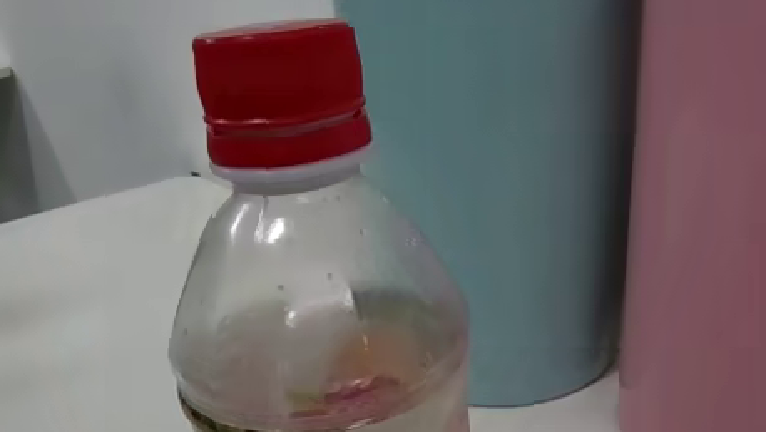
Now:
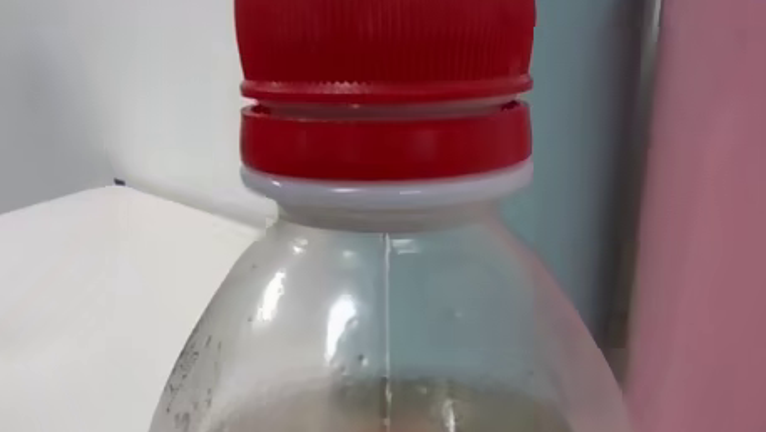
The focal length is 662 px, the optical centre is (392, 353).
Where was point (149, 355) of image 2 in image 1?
hidden
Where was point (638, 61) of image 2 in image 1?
[629, 32]
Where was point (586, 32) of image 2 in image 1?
[580, 7]
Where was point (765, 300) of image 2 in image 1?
[723, 230]
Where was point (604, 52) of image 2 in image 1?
[598, 25]
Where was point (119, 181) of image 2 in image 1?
[195, 174]
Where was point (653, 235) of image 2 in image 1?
[639, 184]
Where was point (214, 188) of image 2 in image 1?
hidden
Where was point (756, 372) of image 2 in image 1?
[720, 297]
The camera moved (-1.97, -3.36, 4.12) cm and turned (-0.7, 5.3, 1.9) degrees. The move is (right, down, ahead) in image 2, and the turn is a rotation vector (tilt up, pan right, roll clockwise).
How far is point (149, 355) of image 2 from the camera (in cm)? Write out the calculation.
Match in image 1: hidden, so can't triangulate
Estimated depth ≈ 44.3 cm
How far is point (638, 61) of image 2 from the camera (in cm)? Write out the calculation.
Match in image 1: (629, 32)
Lens distortion: small
Without the rotation = (629, 32) rotated by (0.7, -5.3, -1.9) degrees = (553, 24)
Parallax in x = 553 − 638 = -85 px
Pixels from centre = 553 − 392 = 161 px
Depth = (focal length × move right − pixels from centre × move ahead) ÷ parallax = (662 × (-1.97) − 161 × 4.12) ÷ (-85) = (-1304.14 − 663.32) ÷ (-85) = -1967.46 ÷ (-85) = 23.1 cm
